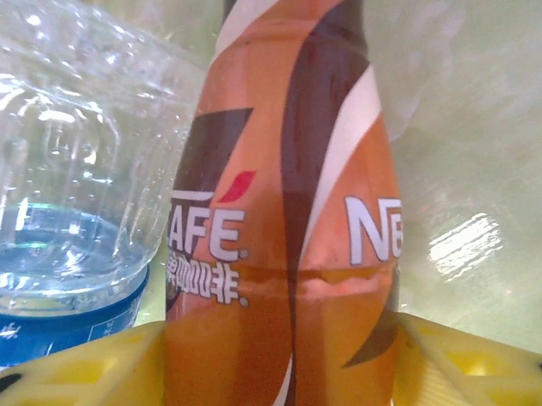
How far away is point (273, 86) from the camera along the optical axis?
6.3 cm

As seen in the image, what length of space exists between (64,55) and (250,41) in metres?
0.09

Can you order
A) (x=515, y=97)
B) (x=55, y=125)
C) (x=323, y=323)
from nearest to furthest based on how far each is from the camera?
(x=323, y=323) → (x=515, y=97) → (x=55, y=125)

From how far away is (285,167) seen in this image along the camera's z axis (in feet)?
0.20

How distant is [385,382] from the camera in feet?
0.24

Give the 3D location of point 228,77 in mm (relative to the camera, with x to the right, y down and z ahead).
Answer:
(-9, -25, 67)

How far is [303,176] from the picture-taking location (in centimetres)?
6.1

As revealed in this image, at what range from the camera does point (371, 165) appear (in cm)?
6.5

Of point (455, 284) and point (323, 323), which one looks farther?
point (455, 284)

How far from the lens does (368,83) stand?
2.68 inches

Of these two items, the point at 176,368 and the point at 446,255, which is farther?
the point at 446,255

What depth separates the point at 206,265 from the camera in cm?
6.4

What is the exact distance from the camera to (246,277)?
6.1 cm

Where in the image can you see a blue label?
(73, 331)

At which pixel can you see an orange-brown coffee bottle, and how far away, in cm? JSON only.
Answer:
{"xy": [287, 220], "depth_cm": 6.0}

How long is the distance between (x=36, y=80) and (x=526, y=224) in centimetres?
17.4

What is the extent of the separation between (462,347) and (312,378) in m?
0.04

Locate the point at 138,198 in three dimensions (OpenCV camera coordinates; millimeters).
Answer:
(-50, -2, 127)

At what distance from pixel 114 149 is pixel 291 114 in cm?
8.7
